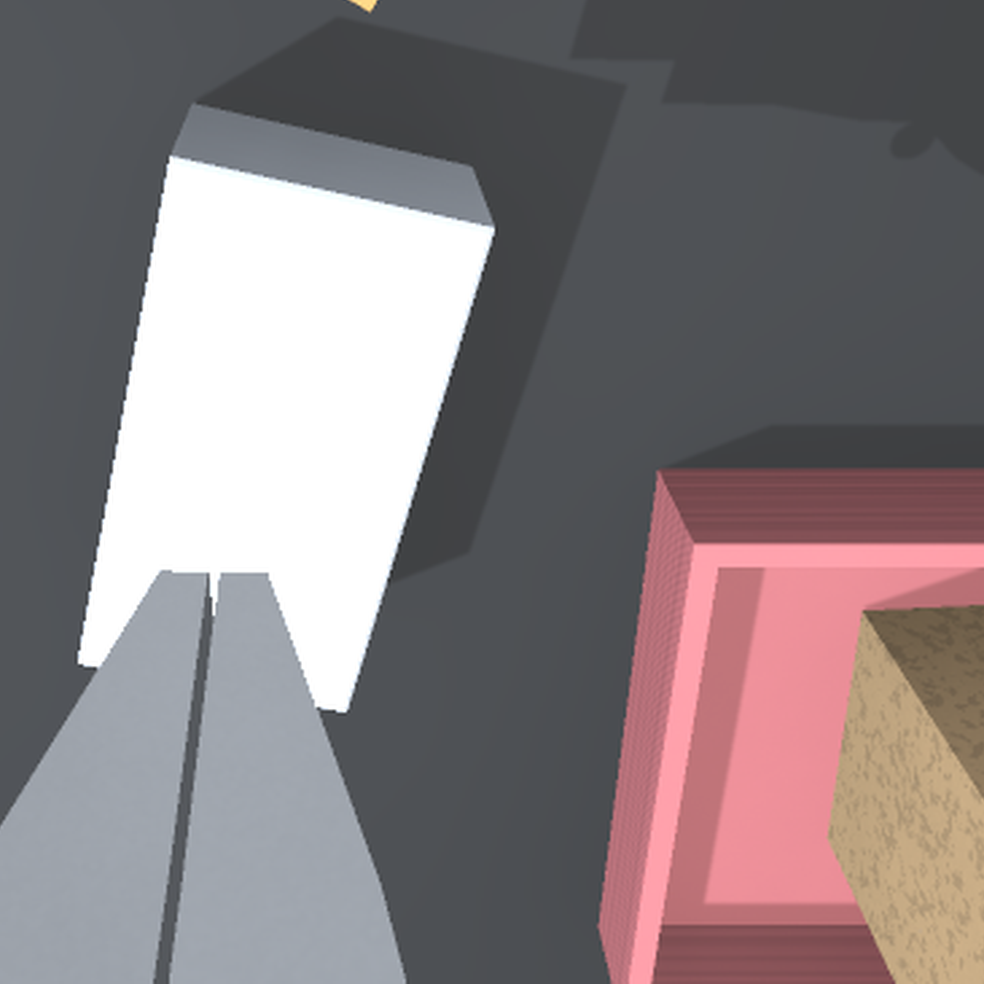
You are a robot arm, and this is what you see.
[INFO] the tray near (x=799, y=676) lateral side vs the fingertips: right
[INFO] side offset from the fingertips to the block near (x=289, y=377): right by 5 mm
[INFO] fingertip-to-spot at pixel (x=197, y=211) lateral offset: left by 7 mm
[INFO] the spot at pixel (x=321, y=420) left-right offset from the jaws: right by 9 mm
